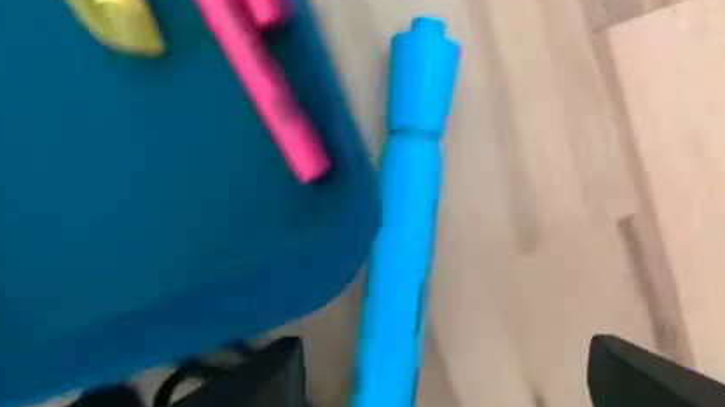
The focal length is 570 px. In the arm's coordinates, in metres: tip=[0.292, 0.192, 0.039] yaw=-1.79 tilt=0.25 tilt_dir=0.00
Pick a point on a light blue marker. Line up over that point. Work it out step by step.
Light blue marker: at (397, 247)
Going straight down, the gripper lands at: (447, 314)
Gap right in the picture: about -0.013 m
Gap up in the picture: about 0.021 m
Picture right, in the arm's axes = (cos(yaw), sin(yaw)) = (cos(-1.79), sin(-1.79)) = (-0.217, -0.976)
Picture up, in the arm's axes = (-sin(yaw), cos(yaw)) = (0.976, -0.217)
Move = gap right * picture right + gap up * picture up = -0.013 * (-0.217, -0.976) + 0.021 * (0.976, -0.217) = (0.023, 0.008) m
Target = tip + move = (0.292, 0.192) + (0.023, 0.008) = (0.315, 0.200) m
Length of the move = sqrt(0.023^2 + 0.008^2) = 0.024 m
Already lined up (within 0.02 m)? 0.024 >= 0.02, so no
